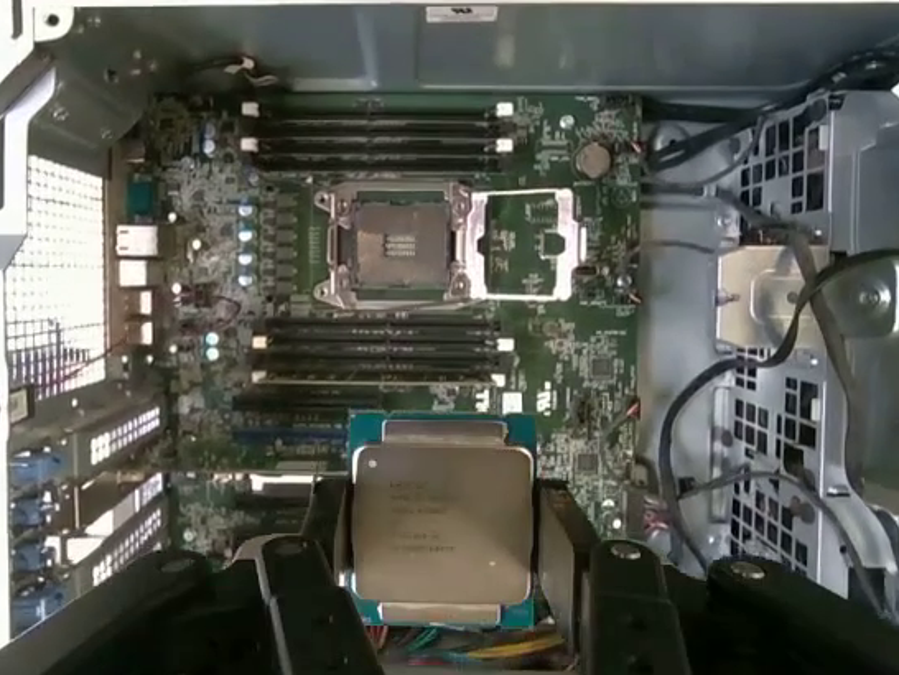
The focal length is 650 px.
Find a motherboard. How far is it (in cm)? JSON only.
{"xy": [377, 251], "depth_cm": 39.2}
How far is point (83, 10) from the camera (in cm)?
25.0
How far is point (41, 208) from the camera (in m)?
0.30
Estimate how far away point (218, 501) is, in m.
0.40
